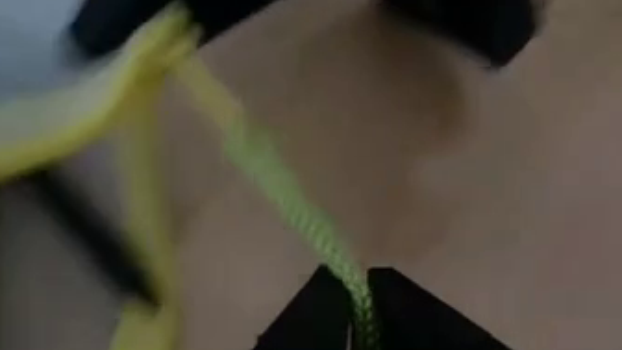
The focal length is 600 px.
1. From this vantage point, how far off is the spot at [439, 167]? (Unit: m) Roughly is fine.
0.20 m
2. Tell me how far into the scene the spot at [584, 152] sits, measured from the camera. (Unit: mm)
216 mm
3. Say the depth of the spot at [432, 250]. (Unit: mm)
189 mm
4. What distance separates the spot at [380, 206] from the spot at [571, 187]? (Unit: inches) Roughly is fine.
3 in
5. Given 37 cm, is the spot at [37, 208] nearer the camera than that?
yes
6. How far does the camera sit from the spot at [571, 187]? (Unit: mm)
208 mm
